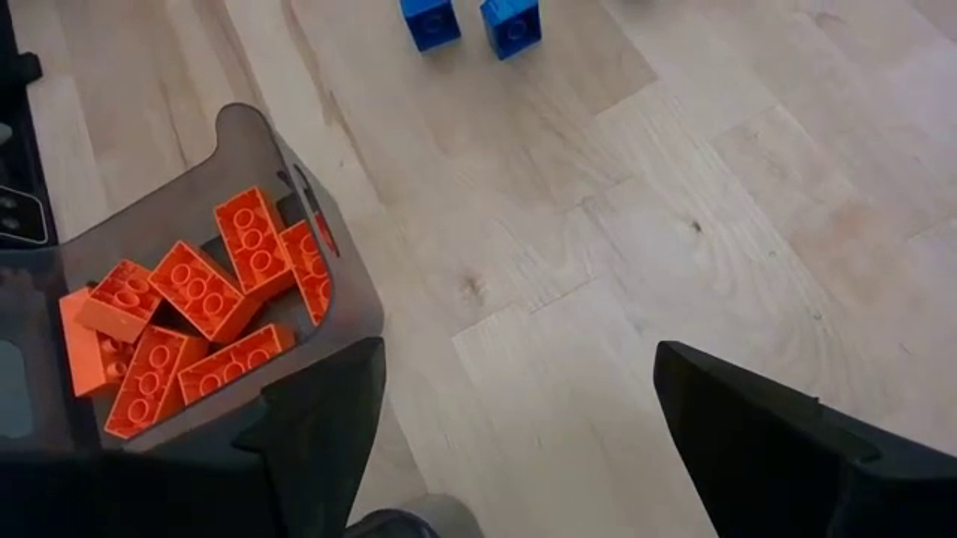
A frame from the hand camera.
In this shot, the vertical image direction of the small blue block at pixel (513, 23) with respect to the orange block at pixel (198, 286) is up.
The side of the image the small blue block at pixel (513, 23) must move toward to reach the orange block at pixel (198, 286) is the left.
